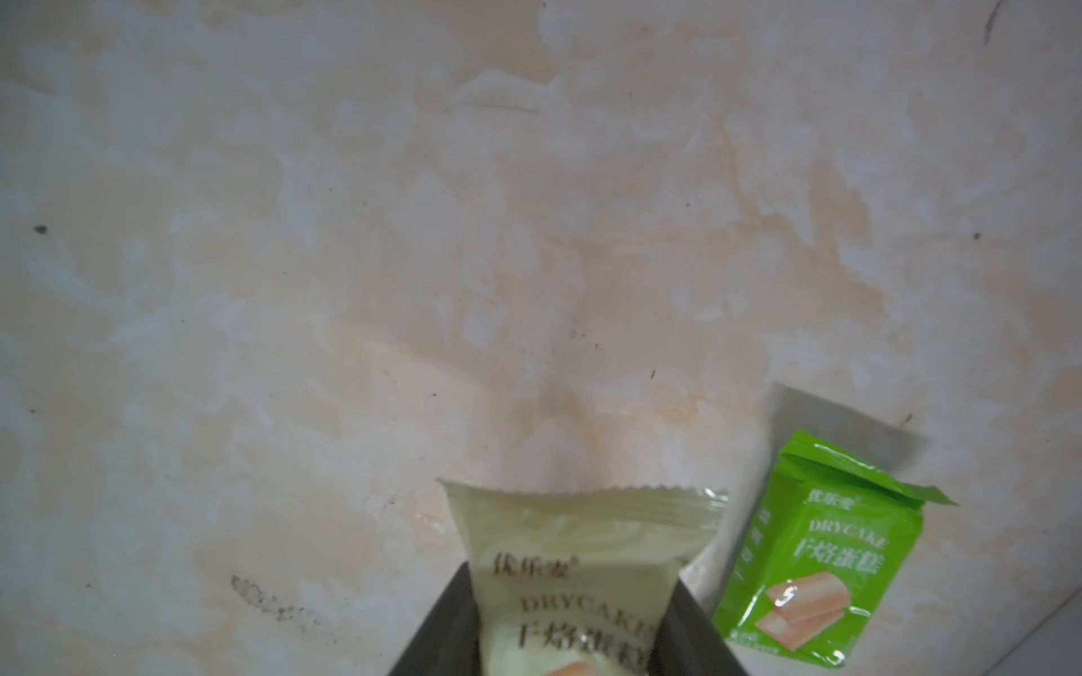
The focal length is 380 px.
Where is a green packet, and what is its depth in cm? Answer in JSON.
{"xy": [836, 526], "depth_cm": 12.2}
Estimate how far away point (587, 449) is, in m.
0.132
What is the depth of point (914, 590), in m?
0.139
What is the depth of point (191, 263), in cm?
12.6
